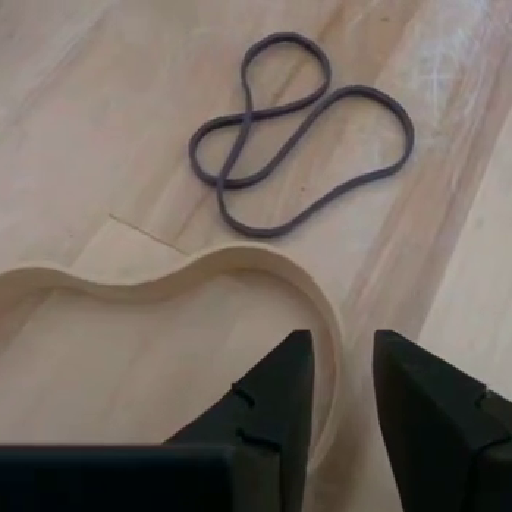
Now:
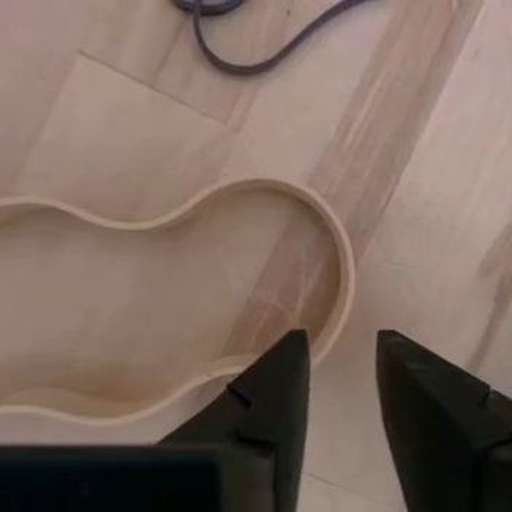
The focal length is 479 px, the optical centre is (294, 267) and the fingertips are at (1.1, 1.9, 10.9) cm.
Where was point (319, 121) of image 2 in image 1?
[334, 278]
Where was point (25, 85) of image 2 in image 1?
[50, 237]
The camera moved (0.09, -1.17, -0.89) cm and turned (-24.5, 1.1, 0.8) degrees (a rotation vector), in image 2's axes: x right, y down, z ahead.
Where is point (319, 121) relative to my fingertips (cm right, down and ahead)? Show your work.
In image 1: (334, 278)
Lens distortion: small
Corrected for the turn = (334, 278) rotated by (24.5, -1.1, -0.8) degrees = (326, 61)
Disparity in y = 61 - 121 = -60 px
Pixels from centre = 61 - 267 = -206 px
Depth = (focal length * move down - pixels from centre * move ahead) / disparity = (479 * (-1.17) - (-206) * (-0.89)) / (-60) = (-560.43 - 183.34) / (-60) = -743.77 / (-60) = 12.4 cm
Right of the camera = (x - centre x) * depth / focal length = (319 - 294) * 12.4 / 479 = 0.6 cm
Down from the camera = (y - centre y) * depth / focal length = (121 - 267) * 12.4 / 479 = -3.8 cm
From the fingertips = (right, down, depth) - fingertips = (0.6, -3.8, 12.4) - (1.1, 1.9, 10.9) = (-0.5, -5.7, 1.5) cm
Between the fingers? no
